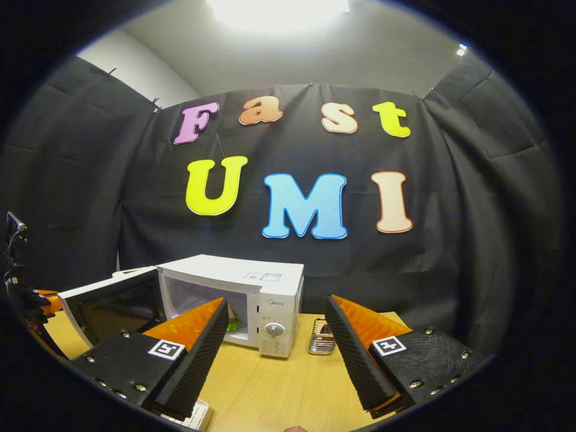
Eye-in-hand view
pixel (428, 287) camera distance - 60.8 cm
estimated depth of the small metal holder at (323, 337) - 37.3 cm
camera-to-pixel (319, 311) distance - 67.8 cm
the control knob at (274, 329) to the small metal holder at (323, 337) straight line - 12.8 cm
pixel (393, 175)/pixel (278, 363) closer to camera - Pixel (278, 363)
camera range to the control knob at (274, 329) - 35.1 cm
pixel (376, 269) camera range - 67.9 cm
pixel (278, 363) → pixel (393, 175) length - 85.8 cm
